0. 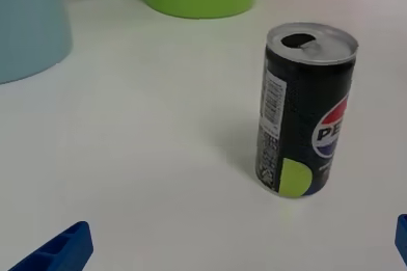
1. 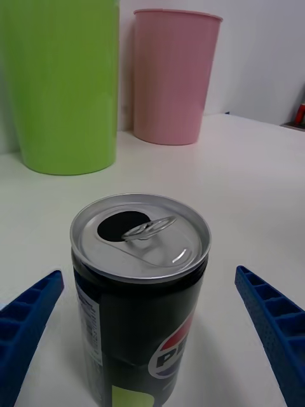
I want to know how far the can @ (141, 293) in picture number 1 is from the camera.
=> 3.0 inches.
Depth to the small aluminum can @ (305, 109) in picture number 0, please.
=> 9.0 inches.
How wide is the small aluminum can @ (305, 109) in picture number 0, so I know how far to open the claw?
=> 2.0 inches.
